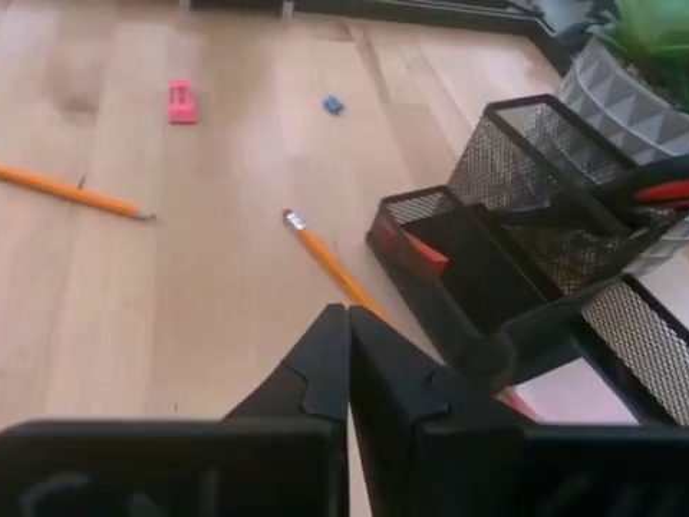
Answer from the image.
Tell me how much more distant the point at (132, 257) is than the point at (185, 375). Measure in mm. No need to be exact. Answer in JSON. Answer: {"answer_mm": 35}
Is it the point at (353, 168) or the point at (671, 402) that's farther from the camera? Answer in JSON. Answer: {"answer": "point at (353, 168)"}
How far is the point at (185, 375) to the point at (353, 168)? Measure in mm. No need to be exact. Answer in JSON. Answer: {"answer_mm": 204}
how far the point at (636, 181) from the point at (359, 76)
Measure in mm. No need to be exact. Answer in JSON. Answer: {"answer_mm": 298}
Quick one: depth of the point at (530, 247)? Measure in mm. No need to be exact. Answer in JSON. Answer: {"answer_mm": 289}
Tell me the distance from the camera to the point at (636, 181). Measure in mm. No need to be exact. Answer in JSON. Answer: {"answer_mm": 216}
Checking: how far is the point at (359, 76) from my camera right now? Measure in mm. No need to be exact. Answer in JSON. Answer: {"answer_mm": 452}
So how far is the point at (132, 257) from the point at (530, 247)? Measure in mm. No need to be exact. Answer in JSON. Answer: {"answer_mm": 237}
